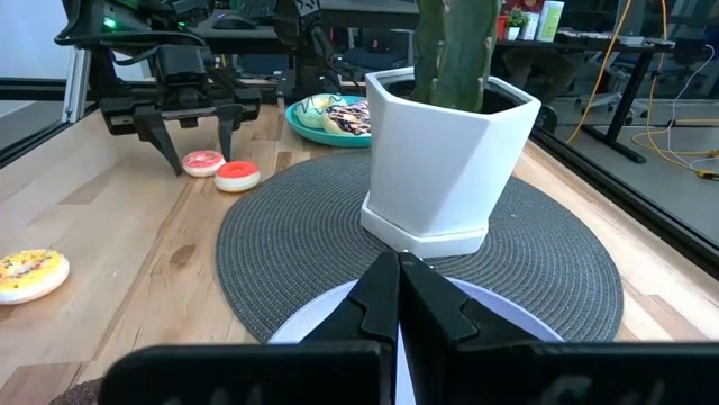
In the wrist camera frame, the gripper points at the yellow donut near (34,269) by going down.
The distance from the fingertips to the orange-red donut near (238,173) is 347 millimetres.
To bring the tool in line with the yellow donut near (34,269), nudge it left.
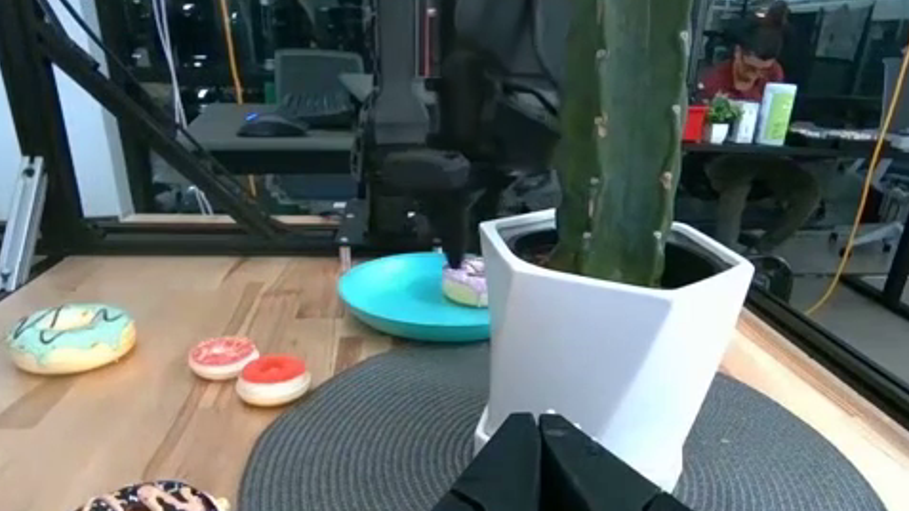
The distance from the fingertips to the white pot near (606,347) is 193 millimetres.
